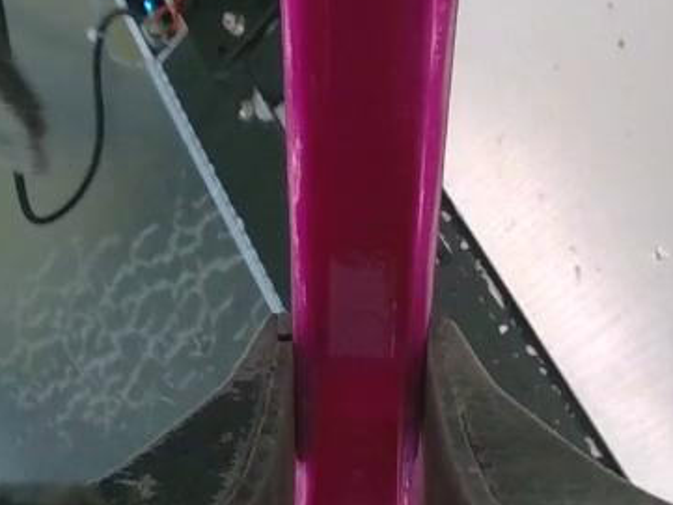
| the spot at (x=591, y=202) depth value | 36.8 cm. |
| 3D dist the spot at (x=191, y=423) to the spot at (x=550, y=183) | 31.3 cm. |
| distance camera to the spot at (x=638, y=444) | 35.5 cm. |
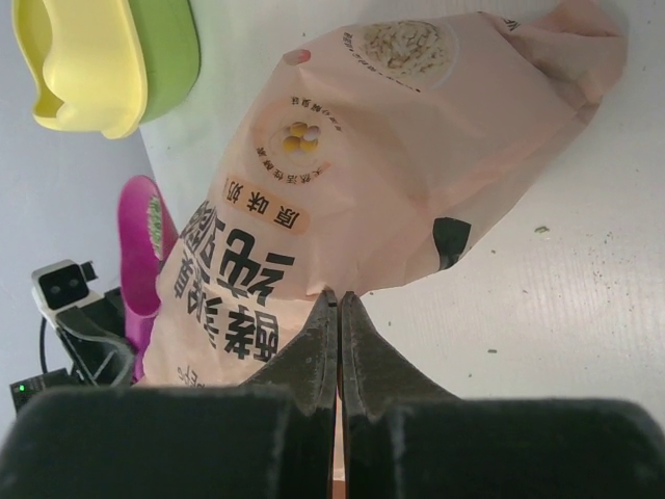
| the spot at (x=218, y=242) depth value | 16.4 cm. |
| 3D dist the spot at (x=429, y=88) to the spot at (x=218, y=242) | 9.4 cm. |
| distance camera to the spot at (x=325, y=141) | 15.3 cm. |
